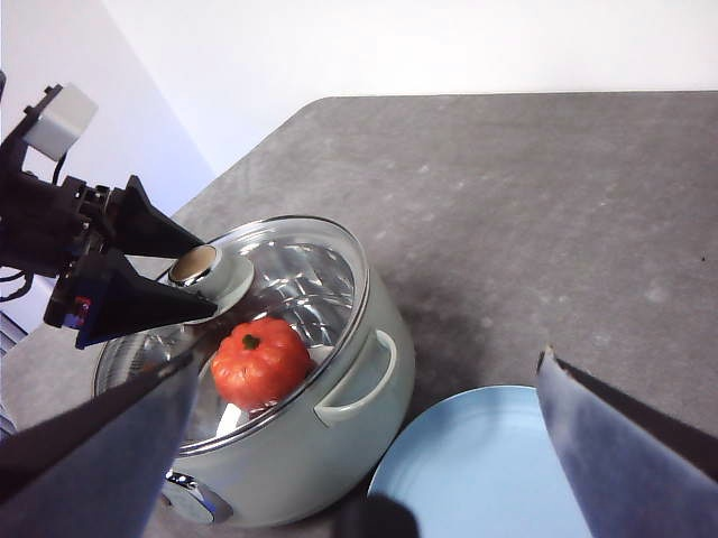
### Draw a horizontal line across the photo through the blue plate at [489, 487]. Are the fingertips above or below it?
above

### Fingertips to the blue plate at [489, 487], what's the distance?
approximately 3.2 in

